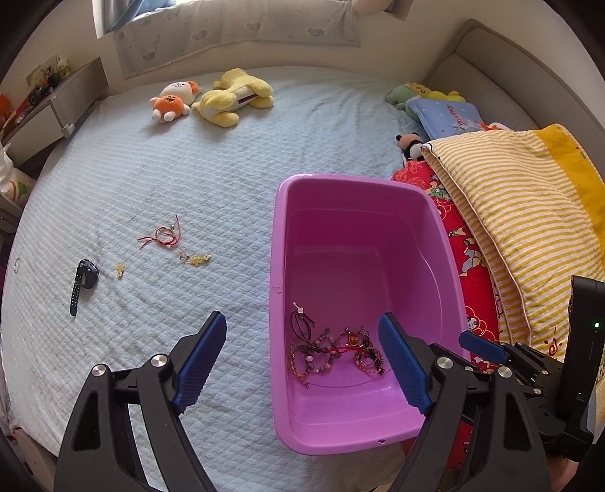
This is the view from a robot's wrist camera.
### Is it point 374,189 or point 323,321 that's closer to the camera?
point 374,189

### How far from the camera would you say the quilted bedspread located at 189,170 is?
51.9 cm

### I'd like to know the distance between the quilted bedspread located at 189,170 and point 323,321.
48.3 cm

